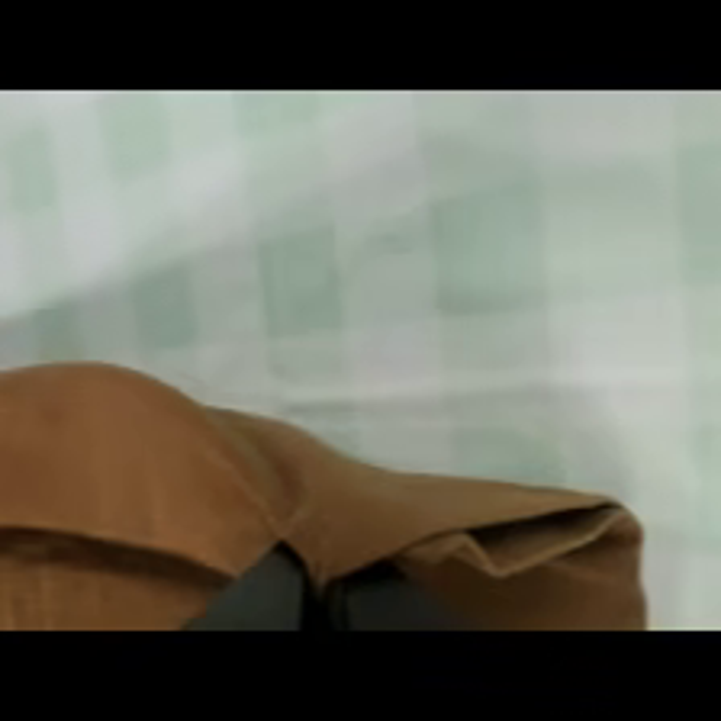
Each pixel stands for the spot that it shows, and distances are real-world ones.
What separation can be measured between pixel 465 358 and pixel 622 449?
60mm

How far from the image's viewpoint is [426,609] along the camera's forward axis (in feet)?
0.46

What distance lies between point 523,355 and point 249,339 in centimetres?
11.7

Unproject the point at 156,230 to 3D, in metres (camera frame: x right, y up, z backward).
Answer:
(-0.071, 0.077, -0.332)

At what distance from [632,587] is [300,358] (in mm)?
146

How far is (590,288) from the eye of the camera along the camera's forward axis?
0.23 m

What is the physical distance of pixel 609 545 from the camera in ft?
0.78

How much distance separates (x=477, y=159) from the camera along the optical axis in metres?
0.25

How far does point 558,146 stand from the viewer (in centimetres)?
23.3

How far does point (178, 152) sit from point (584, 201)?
0.17 metres

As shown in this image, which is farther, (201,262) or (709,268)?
(201,262)

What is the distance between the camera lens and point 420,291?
26.7cm

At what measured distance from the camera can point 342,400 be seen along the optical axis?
0.962 ft

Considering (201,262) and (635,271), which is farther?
(201,262)

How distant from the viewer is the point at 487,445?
10.36 inches

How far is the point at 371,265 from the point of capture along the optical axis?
0.905ft

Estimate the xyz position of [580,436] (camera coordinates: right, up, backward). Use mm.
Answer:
(89, -12, -244)

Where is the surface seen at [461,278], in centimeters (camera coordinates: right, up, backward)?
(5.2, 4.3, -25.8)

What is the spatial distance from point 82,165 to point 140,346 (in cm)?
9.0

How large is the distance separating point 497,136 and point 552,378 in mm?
82
